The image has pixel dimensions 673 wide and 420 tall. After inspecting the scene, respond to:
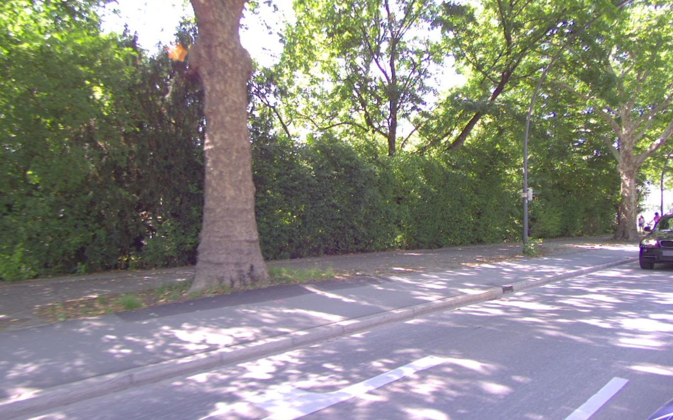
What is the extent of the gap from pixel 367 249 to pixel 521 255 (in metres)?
5.47

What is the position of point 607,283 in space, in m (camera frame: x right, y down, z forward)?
(6.25, 1.65, 10.55)

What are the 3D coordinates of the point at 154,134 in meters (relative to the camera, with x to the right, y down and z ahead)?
(-4.31, -1.72, 9.97)

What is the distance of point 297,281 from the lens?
8.04 metres

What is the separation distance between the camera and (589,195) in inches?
1276

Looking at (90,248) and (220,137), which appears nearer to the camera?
(220,137)

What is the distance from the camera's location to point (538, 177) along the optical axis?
2748 centimetres

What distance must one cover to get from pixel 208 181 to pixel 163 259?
3.82m

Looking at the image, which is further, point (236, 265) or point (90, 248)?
point (90, 248)

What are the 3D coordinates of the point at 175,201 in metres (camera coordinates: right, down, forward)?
(-4.35, -0.24, 11.38)

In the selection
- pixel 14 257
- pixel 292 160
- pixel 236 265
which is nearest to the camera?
pixel 236 265

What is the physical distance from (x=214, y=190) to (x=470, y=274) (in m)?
6.59

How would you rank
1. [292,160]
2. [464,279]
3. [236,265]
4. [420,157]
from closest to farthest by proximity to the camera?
[236,265] < [464,279] < [292,160] < [420,157]

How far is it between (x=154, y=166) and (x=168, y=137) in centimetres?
83

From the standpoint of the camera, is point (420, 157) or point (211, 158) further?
point (420, 157)

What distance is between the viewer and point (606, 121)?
30780 millimetres

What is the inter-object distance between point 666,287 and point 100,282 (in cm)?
1211

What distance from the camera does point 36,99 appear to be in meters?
7.46

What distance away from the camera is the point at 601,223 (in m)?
34.9

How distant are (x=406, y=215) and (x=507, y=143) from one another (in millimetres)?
6861

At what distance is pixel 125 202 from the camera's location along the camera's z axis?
10.9 m

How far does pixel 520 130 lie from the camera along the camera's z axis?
19.2 metres

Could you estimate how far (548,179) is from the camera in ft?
89.5
